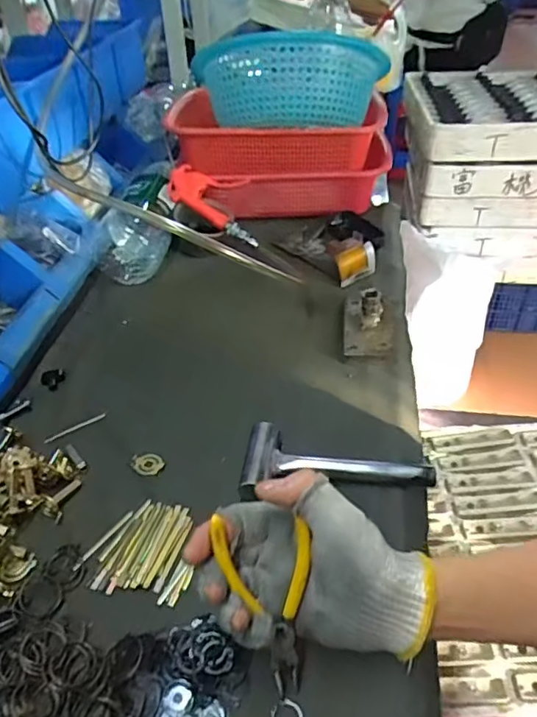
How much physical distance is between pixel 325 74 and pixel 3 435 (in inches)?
24.97

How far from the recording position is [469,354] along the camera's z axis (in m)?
1.55

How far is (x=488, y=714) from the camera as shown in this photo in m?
0.70

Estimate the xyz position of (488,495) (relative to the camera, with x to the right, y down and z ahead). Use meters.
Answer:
(0.388, 0.242, 0.960)

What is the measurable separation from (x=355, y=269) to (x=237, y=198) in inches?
9.65

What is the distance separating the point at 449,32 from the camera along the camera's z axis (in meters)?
1.66

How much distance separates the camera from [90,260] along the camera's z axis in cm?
80.0

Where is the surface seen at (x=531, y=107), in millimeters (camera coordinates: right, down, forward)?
(741, -708, 1536)

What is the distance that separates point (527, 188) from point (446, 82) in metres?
0.52

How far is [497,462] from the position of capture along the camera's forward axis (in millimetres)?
1013

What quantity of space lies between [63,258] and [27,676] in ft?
1.80

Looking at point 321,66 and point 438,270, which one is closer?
point 321,66

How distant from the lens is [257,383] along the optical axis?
604mm

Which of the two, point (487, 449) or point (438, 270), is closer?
point (487, 449)

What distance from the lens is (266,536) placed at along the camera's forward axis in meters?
0.37

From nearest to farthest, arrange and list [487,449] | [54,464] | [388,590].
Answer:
[388,590]
[54,464]
[487,449]

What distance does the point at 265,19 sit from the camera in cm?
157.4

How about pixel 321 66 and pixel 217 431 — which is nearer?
pixel 217 431

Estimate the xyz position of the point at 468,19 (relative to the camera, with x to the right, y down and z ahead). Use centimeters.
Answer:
(60.0, -101.4, 163.0)

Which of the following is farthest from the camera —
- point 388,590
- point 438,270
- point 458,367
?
point 458,367

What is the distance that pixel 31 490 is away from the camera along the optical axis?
0.52 metres

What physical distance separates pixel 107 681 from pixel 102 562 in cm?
10.1

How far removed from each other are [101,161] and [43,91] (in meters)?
0.15
